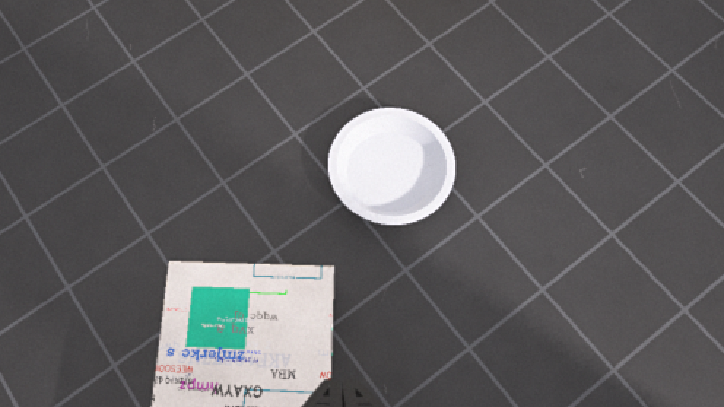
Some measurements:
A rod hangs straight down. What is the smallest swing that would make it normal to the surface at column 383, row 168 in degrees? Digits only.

0

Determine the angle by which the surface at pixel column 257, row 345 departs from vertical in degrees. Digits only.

90

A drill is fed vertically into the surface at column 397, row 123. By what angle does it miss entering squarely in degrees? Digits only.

56

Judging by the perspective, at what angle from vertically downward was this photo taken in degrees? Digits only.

20

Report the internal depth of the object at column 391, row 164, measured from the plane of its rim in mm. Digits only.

8

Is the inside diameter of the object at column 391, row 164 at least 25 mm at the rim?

yes

